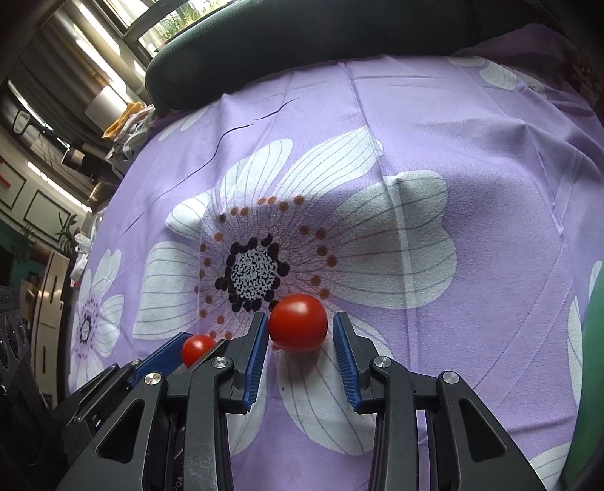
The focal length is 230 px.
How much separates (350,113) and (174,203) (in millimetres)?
191

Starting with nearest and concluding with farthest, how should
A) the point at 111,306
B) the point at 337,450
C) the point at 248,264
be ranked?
the point at 337,450 → the point at 248,264 → the point at 111,306

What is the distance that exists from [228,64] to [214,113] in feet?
0.47

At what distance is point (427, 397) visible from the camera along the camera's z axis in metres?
0.06

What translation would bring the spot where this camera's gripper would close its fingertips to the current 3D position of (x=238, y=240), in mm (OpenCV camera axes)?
(-41, -49, 15)

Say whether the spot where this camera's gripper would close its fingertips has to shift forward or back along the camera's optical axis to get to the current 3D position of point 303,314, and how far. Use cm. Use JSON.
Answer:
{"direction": "back", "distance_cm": 2.3}

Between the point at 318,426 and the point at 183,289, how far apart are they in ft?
0.42

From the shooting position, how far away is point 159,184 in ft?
0.88

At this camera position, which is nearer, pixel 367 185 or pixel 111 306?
pixel 367 185

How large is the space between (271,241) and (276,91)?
26.3 centimetres

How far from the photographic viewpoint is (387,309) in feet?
0.36

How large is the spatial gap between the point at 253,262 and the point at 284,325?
0.163 feet

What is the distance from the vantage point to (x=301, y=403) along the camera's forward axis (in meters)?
0.11

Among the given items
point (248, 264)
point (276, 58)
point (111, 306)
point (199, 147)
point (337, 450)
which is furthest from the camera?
point (276, 58)

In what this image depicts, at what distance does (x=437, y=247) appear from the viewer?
10.4cm

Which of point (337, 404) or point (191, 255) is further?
point (191, 255)

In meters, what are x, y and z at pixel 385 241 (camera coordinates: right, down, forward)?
(0.043, -0.009, 0.115)

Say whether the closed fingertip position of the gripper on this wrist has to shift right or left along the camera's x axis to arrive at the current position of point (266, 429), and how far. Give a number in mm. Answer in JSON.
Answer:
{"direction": "left", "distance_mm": 22}

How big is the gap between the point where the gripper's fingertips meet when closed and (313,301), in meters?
0.02

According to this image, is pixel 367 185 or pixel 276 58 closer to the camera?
pixel 367 185

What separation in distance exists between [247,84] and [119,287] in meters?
0.40

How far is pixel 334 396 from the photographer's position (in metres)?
0.10

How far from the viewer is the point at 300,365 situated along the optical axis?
4.75 inches

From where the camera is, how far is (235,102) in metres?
0.28

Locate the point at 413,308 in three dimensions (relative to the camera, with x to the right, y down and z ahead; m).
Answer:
(0.056, 0.024, 0.105)

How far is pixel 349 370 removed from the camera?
0.254 ft

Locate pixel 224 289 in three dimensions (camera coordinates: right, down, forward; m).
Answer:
(-0.051, 0.020, 0.146)
